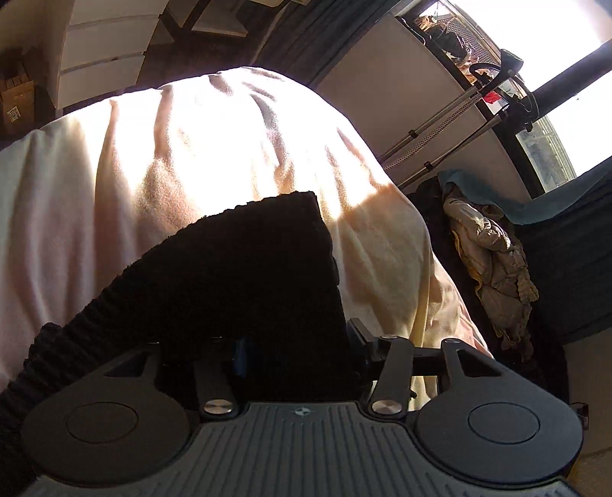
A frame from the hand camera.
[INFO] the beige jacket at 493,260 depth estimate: 40.1 in
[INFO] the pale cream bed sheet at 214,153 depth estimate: 9.3 in
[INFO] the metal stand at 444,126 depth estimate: 36.0 in
